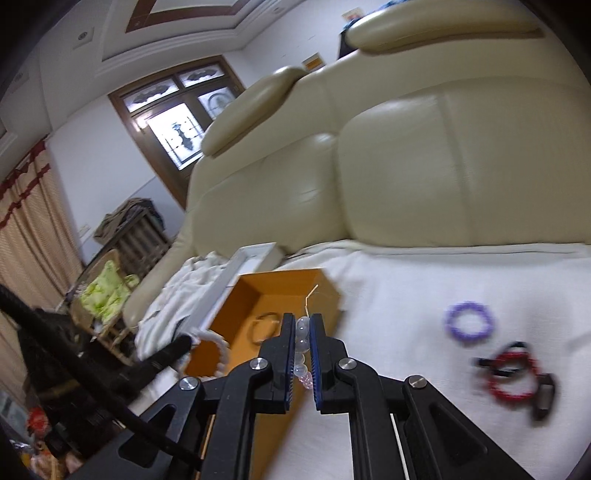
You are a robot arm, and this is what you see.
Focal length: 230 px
Q: Tell me how far into the scene the spot at (440, 345) sits, measured from the camera. Answer in a sentence.
A: It's 7.7 in away.
Q: Please compute the straight-line distance between the spot at (259, 453) and the spot at (445, 360). Tell me briefly.
A: ~8.7 in
Q: Find the distance between the spot at (351, 228) and the camera. Tell me briefly.
A: Somewhere near 17.2 in.
Q: distance from camera to the spot at (445, 360)? Tell me briefly.
A: 7.0 in or so.
Q: Between the spot at (443, 156) and the spot at (140, 319), how far is it? Tell me briefly.
A: Straight line: 41.3 in.
